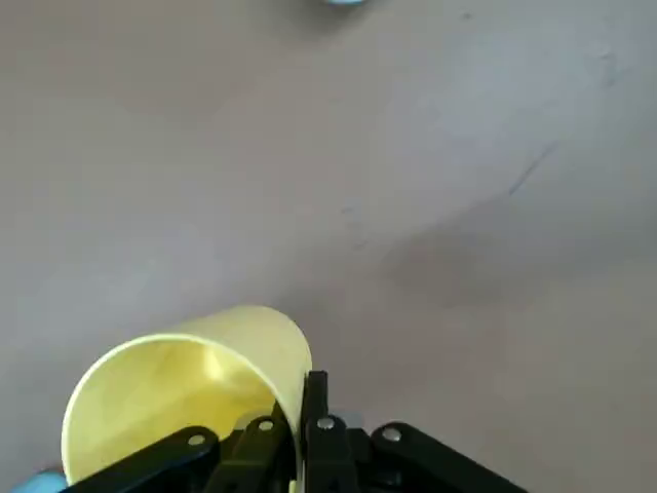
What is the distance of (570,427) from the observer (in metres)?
0.294

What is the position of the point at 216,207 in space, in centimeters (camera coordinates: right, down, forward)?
(-9.4, -3.3, 32.9)

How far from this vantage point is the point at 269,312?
0.600 ft

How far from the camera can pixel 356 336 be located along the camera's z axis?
319 mm

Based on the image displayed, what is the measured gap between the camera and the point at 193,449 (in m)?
0.099

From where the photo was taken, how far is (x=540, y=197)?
0.276 meters

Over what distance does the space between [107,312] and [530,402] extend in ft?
1.208

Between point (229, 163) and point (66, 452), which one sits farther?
point (229, 163)

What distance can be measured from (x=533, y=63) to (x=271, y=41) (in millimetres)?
188

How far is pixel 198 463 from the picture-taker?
0.097 meters

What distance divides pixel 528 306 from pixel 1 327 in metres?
0.484

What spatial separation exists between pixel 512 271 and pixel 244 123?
0.762 ft

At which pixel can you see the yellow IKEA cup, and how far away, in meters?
[185,396], 0.175 meters

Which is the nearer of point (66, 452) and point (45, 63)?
point (66, 452)

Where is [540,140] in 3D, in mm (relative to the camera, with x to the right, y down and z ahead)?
(145, -74, 271)

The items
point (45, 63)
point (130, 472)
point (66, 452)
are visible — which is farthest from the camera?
point (45, 63)

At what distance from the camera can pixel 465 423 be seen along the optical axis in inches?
12.21

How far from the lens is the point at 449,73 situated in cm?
27.7
